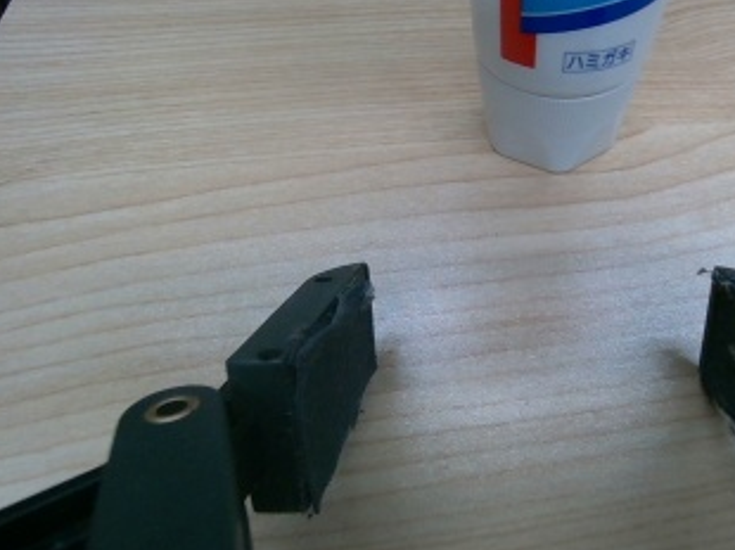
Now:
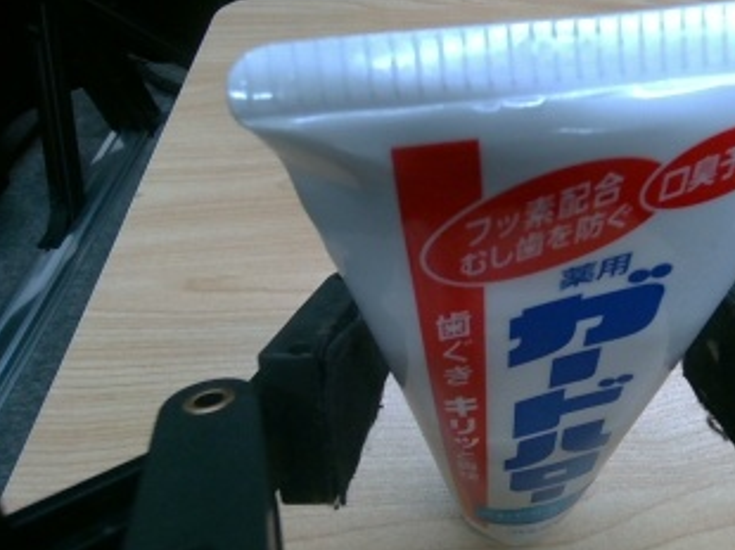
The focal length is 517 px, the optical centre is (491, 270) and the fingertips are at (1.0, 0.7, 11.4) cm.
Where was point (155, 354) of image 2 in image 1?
[107, 27]
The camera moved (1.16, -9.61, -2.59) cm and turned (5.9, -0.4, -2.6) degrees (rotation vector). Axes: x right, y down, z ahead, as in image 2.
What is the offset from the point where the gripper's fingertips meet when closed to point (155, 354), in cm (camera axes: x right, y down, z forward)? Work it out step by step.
Match in image 1: (107, 27)
Lens distortion: small
With the camera's turn undone = (107, 27) rotated by (-5.9, 0.4, 2.6) degrees = (138, 74)
Parallax in y = 74 - 354 = -280 px
Pixels from centre = 74 - 270 = -196 px
Depth = (focal length * move down - pixels from centre * move ahead) / parallax = (517 * (-9.61) - (-196) * (-2.59)) / (-280) = (-4968.37 - 507.64) / (-280) = -5476.01 / (-280) = 19.6 cm
Right of the camera: about -12.9 cm
Down from the camera: about 3.2 cm
Offset = (right, down, depth) - fingertips = (-12.9, 3.2, 19.6) - (1.0, 0.7, 11.4) = (-13.9, 2.5, 8.2) cm
If I closed now, would that point be between the fingertips? no
